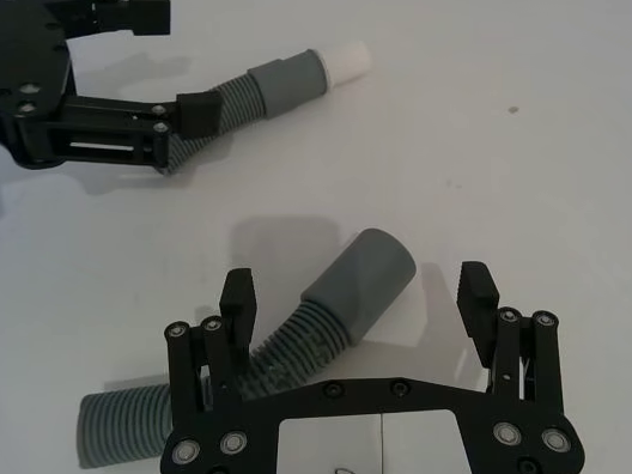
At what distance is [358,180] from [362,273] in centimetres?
7.2

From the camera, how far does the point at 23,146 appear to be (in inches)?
6.14

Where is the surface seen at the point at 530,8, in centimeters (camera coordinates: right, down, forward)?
(14.1, -15.0, 29.9)

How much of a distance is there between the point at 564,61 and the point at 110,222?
0.865ft

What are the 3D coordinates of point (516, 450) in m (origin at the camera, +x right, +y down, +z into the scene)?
(0.044, 0.047, 0.101)

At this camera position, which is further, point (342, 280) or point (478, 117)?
point (478, 117)

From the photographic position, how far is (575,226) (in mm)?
199

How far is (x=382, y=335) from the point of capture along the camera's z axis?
18.9cm

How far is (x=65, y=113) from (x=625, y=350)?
0.219 meters

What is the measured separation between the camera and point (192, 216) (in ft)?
0.763

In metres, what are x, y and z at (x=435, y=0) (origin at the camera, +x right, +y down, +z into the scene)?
(0.081, -0.161, 0.312)

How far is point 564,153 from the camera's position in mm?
223

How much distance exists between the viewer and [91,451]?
0.158 metres

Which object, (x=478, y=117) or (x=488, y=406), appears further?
(x=478, y=117)

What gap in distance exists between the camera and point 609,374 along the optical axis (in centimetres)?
17.0

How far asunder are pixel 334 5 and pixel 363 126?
11.1 cm

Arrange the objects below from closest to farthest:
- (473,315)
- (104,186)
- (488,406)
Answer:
(488,406) → (473,315) → (104,186)

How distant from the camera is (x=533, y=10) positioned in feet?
0.977

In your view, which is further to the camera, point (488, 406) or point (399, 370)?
point (399, 370)

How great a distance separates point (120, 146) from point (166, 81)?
5.25 inches

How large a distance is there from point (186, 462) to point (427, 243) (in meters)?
0.136

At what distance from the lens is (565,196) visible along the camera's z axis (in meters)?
0.208

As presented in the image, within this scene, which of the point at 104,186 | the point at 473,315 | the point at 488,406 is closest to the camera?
the point at 488,406
